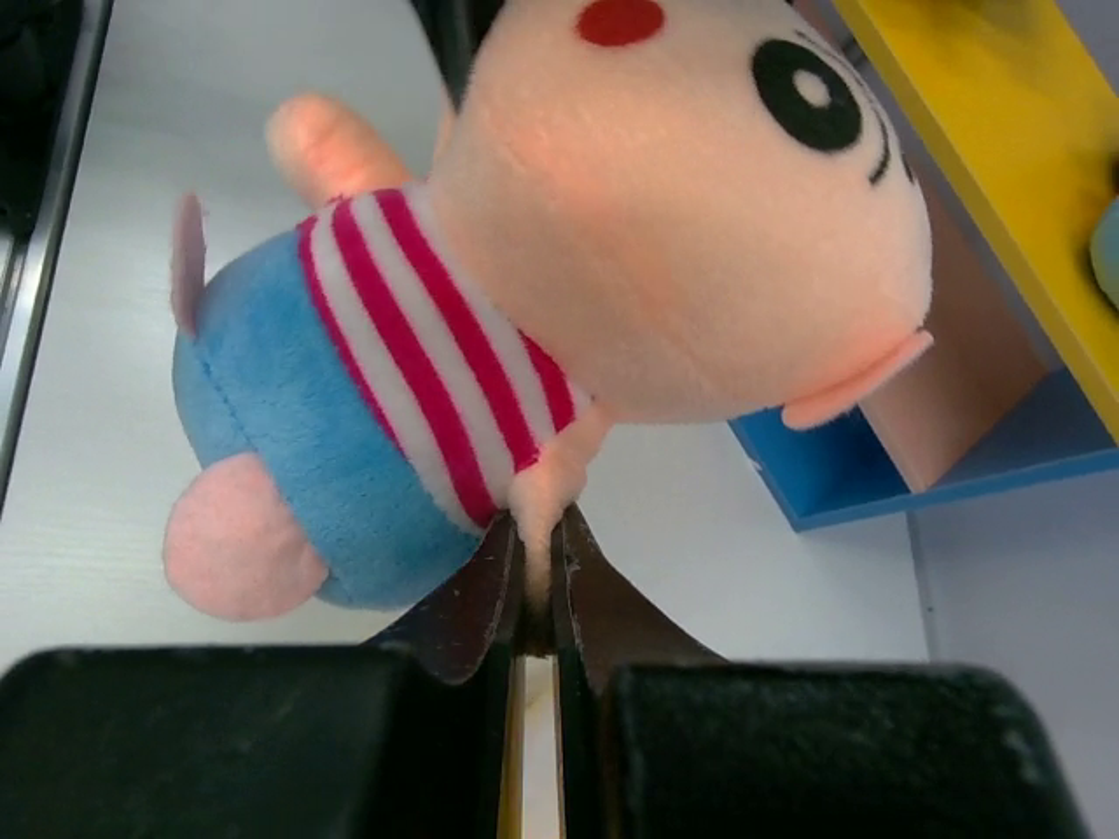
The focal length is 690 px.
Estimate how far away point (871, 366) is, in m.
0.13
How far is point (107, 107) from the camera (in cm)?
46.7
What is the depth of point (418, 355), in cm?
12.5
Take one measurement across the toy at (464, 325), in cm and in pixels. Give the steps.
Real size ≈ 14.4 cm
Endpoints: (196, 452), (891, 126)
Apparent size = √((891 - 196)² + (452 - 126)²) = 768 px
